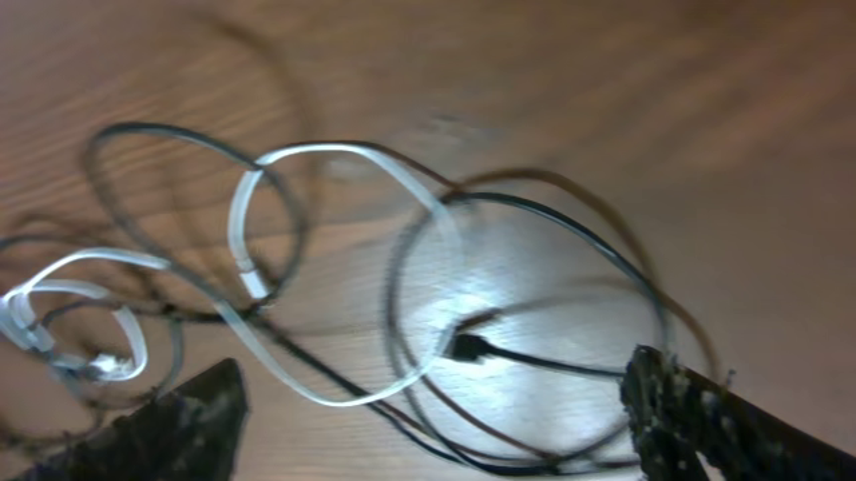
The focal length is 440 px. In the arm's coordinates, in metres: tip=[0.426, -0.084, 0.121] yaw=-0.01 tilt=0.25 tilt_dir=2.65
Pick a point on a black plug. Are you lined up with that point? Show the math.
Black plug: pixel (467, 349)
Going straight down, the gripper lands at: (484, 228)
Error right in the image ~ -0.006 m
Error up in the image ~ -0.073 m
Image right, in the arm's axes = (cos(yaw), sin(yaw)) = (cos(-0.01), sin(-0.01)) = (1.000, -0.010)
Image up, in the arm's axes = (-sin(yaw), cos(yaw)) = (0.010, 1.000)
Move = error right * image right + error up * image up = -0.006 * (1.000, -0.010) + (-0.073) * (0.010, 1.000) = (-0.007, -0.073) m
Target = tip + move = (0.426, -0.084) + (-0.007, -0.073) = (0.419, -0.157) m
Distance to move = sqrt((-0.007)**2 + (-0.073)**2) = 0.073 m
Lined up (within 0.02 m)? 0.073 >= 0.02, so no
